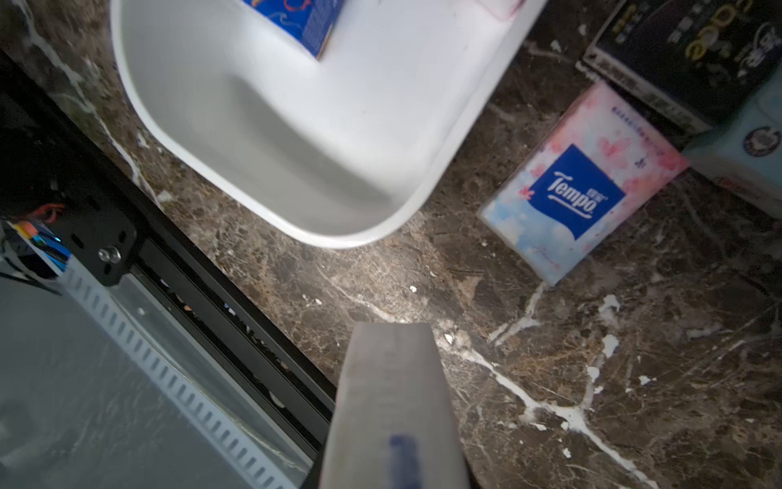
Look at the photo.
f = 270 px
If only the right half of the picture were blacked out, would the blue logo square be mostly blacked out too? yes
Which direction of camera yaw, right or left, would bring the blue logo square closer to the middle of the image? right
